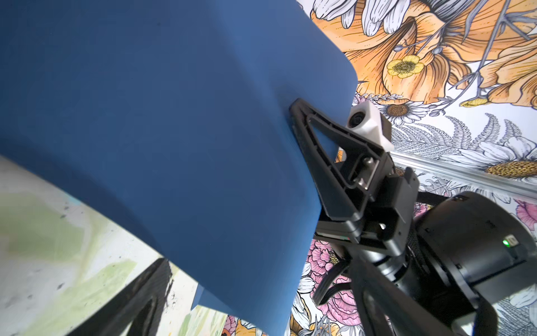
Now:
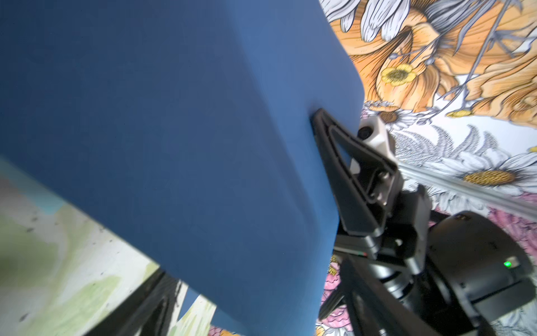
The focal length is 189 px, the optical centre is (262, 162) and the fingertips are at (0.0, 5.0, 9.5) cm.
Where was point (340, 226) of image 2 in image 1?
[322, 212]
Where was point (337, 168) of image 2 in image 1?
[315, 156]
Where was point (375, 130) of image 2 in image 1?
[366, 115]
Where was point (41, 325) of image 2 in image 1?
[73, 294]
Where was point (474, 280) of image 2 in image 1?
[471, 261]
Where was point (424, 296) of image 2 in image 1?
[422, 280]
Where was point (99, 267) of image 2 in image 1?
[117, 251]
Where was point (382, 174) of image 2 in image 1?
[366, 159]
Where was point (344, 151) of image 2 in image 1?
[329, 139]
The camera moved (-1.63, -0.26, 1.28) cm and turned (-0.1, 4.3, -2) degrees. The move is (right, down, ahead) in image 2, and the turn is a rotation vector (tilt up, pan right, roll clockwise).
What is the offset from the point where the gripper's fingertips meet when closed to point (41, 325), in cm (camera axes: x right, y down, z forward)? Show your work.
Match in image 1: (73, 294)
Lens distortion: small
Without the rotation = (73, 294) rotated by (0.1, -4.3, 2) degrees = (37, 297)
Disparity in y = 297 − 325 = -28 px
Pixels from centre = 297 − 162 = 135 px
Depth = (focal length × move down − pixels from centre × move ahead) ÷ disparity = (189 × (-0.26) − 135 × 1.28) ÷ (-28) = (-49.14 − 172.8) ÷ (-28) = -221.94 ÷ (-28) = 7.9 cm
Right of the camera ≈ -9.3 cm
Down from the camera ≈ 6.4 cm
From the fingertips = (right, down, depth) − fingertips = (-9.3, 6.4, 7.9) − (0.0, 5.0, 9.5) = (-9.3, 1.4, -1.6) cm
Would closing now pinch that exact spot? no
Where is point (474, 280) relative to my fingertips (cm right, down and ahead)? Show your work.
Match in image 1: (471, 261)
Lens distortion: small
Without the rotation = (471, 261) rotated by (0.1, -4.3, 2) degrees = (438, 260)
Disparity in x = 438 − 474 = -36 px
Pixels from centre = 438 − 262 = 176 px
Depth = (focal length × move right − pixels from centre × move ahead) ÷ disparity = (189 × (-1.63) − 176 × 1.28) ÷ (-36) = (-308.07 − 225.28) ÷ (-36) = -533.35 ÷ (-36) = 14.8 cm
Right of the camera ≈ 16.6 cm
Down from the camera ≈ 8.7 cm
From the fingertips = (right, down, depth) − fingertips = (16.6, 8.7, 14.8) − (0.0, 5.0, 9.5) = (16.6, 3.7, 5.3) cm
Would closing now pinch that exact spot? no
